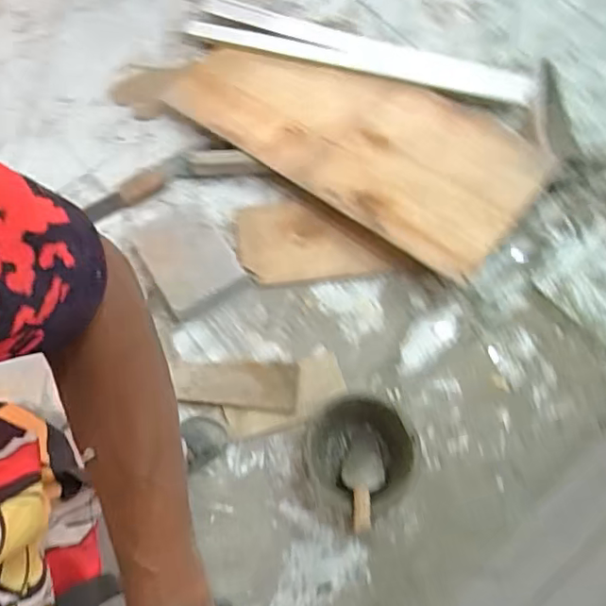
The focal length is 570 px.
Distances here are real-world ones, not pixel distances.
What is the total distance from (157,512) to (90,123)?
1.431 meters

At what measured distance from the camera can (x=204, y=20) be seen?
162.1 cm

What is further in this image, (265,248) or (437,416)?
(265,248)

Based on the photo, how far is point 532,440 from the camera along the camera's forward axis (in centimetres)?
124.3

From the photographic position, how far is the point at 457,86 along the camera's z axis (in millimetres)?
1551

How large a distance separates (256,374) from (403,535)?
0.467 meters

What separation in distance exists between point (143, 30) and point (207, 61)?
230mm

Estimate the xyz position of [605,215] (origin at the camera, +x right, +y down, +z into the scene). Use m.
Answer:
(0.766, -0.221, 1.436)

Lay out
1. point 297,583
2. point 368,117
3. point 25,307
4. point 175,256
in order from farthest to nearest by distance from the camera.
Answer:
point 368,117
point 175,256
point 297,583
point 25,307

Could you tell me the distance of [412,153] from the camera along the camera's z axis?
1.445m

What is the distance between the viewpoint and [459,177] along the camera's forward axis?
1.410 meters

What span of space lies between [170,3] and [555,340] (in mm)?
1438

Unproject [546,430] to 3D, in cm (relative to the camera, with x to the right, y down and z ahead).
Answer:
(53.5, 28.2, 124.9)

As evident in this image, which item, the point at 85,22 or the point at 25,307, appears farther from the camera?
the point at 85,22

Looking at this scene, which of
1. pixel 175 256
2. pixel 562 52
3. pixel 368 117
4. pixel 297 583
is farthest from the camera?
pixel 562 52

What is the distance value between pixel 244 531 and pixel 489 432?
22.47 inches

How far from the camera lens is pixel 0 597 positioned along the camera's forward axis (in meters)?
0.318

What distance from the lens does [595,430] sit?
124.3 centimetres

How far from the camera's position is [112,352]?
0.361 metres

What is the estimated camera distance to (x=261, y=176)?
1461 millimetres

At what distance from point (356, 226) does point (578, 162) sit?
61.4cm

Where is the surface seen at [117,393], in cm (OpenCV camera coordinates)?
(-11.8, 5.7, 36.0)

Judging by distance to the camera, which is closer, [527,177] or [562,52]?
[527,177]
